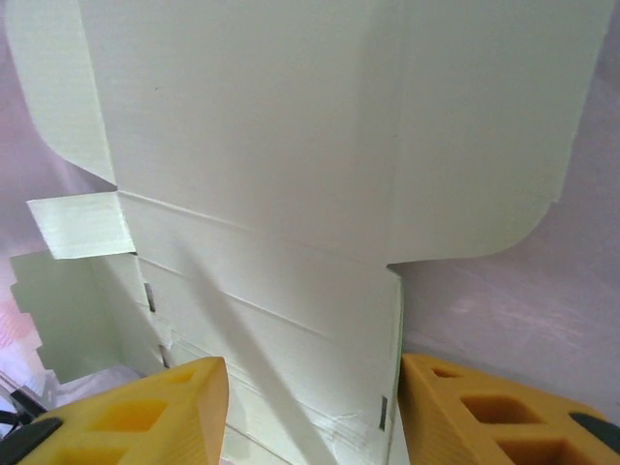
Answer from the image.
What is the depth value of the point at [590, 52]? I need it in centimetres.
The point at [590, 52] lies at roughly 8.0 centimeters from the camera.
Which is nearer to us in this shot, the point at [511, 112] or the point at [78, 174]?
Of the point at [511, 112] and the point at [78, 174], the shallower in depth is the point at [511, 112].
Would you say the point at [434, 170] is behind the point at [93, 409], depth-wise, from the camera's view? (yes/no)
Yes
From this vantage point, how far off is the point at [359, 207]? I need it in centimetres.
The distance between the lens and the point at [359, 207] is 12.3 centimeters.
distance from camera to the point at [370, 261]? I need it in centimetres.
By my estimate, the point at [370, 261] is 12.8 centimeters from the camera.
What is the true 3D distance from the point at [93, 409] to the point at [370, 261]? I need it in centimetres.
A string stretched from the point at [93, 409] to the point at [370, 261] would measure 8.8 centimeters.
